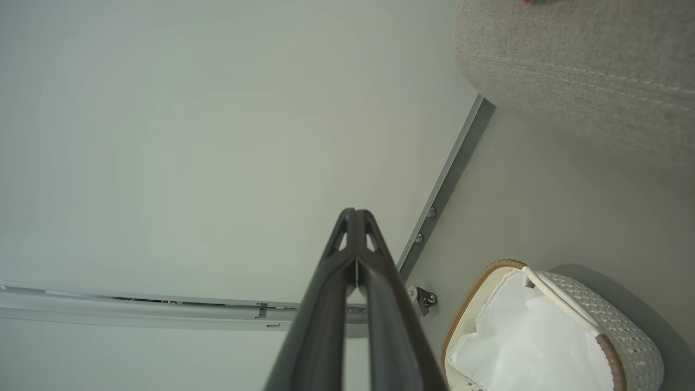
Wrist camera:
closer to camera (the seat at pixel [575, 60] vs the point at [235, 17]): seat at pixel [575, 60]
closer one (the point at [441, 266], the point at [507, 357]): point at [507, 357]
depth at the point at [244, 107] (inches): 22.3
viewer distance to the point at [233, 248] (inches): 29.4
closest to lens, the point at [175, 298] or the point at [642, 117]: point at [642, 117]
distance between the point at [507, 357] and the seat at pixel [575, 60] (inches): 19.4
